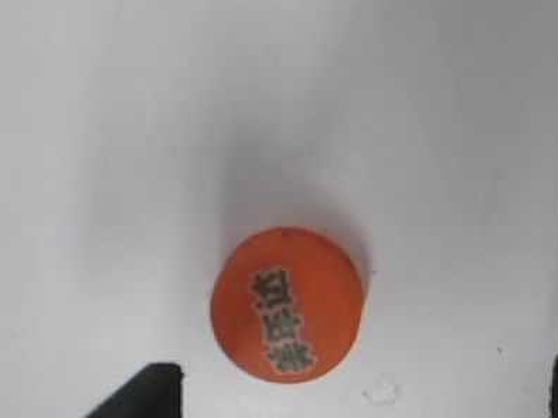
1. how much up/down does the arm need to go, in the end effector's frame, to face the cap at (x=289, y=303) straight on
0.6 inches up.
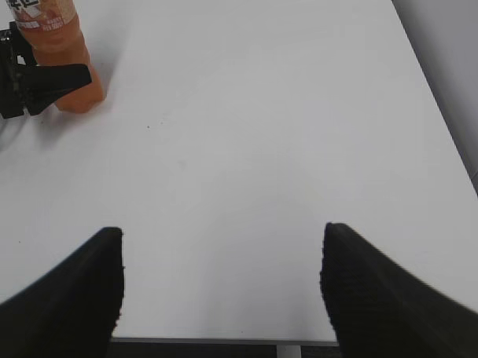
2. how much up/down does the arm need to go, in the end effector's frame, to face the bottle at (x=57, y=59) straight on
0.5 inches up.
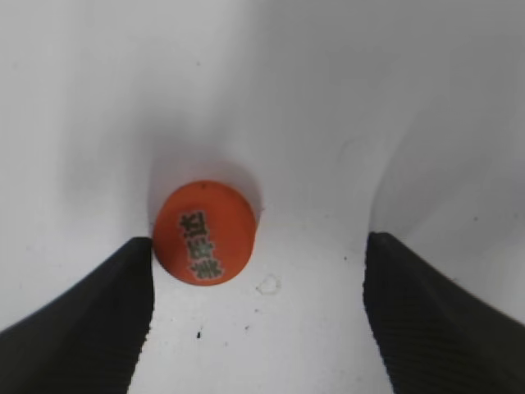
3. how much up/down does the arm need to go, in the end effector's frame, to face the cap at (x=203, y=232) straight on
0.6 inches up.
